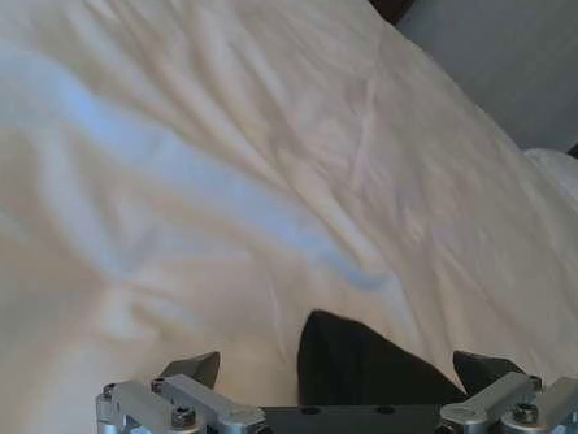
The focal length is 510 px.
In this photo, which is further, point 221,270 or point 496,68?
point 496,68

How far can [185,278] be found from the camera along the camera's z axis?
253mm

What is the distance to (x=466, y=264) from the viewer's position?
49.4 cm

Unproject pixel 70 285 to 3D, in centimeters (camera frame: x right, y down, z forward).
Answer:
(-9.0, 2.8, 21.4)

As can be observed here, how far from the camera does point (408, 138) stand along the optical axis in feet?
2.147

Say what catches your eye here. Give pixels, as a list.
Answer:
- clothes (348,347)

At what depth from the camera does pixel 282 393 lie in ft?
0.763

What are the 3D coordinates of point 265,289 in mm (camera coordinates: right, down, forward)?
(-12, 39, 278)

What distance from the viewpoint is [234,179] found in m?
0.314

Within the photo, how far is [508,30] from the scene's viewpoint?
3251 millimetres

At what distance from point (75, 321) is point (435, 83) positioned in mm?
1109

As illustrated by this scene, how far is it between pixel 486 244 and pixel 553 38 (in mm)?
3250

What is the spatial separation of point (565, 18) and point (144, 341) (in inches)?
145.27

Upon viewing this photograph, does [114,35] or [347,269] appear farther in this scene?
[114,35]

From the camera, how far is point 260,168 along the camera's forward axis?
34.5cm

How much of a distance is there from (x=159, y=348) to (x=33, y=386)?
5.0 centimetres

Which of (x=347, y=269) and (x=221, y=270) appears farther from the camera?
(x=347, y=269)

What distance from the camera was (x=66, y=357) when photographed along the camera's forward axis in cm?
18.6
